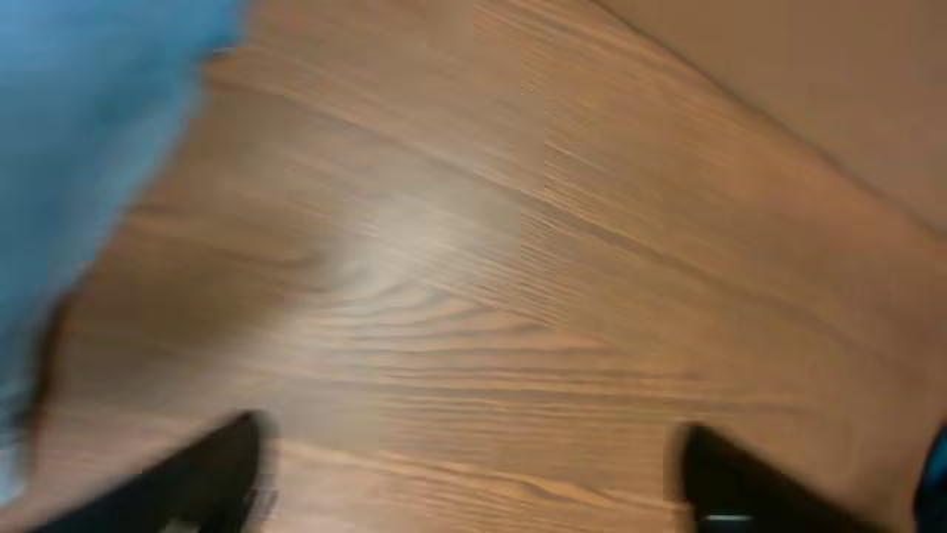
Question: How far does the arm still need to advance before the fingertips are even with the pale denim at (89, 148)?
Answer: 165 mm

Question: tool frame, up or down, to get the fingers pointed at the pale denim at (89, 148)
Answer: up

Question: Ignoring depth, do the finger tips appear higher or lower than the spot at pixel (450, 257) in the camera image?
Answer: lower

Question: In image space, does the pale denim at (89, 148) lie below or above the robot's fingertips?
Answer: above

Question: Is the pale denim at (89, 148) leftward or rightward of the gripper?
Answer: left

